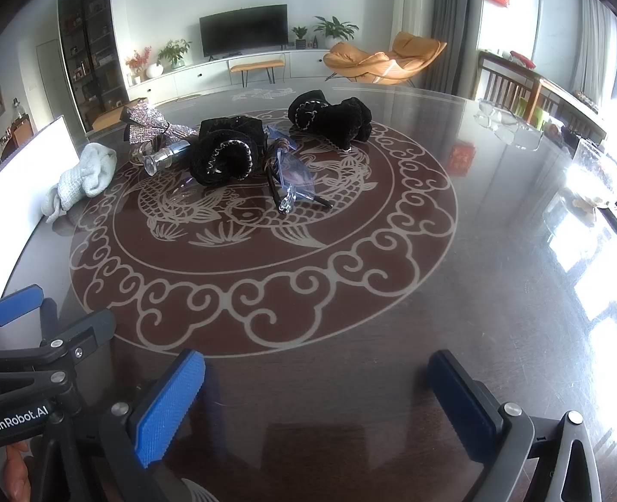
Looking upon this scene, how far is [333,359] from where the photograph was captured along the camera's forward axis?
11.4cm

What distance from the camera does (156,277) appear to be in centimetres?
14.7

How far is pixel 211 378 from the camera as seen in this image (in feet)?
0.354

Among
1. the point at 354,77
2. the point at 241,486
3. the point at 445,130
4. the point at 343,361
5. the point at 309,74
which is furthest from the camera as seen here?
the point at 309,74

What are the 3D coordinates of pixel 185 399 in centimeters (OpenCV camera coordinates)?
(-5.0, 5.8, 8.6)

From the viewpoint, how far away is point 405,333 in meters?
0.121

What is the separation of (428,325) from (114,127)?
66.1 centimetres

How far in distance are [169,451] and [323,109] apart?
292 millimetres

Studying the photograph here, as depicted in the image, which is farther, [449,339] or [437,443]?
[449,339]

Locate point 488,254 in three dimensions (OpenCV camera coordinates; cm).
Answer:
(12.6, 0.0, 15.5)

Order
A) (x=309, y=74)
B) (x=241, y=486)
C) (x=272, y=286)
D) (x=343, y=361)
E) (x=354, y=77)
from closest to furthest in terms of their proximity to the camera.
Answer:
(x=241, y=486) < (x=343, y=361) < (x=272, y=286) < (x=354, y=77) < (x=309, y=74)

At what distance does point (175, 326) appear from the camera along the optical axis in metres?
0.125

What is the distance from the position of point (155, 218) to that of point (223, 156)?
7.5 cm

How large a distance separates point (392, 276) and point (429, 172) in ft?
0.444

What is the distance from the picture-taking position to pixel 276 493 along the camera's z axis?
0.240 ft

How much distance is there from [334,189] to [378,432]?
0.544 ft

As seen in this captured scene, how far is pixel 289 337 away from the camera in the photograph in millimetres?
122

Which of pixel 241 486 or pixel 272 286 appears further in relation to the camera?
pixel 272 286

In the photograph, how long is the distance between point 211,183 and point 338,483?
0.202 m

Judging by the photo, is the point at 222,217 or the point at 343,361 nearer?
the point at 343,361

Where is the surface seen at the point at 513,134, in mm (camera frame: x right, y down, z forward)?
(383, -233, 355)

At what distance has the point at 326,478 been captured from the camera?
0.255 feet

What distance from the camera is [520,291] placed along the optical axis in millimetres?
134
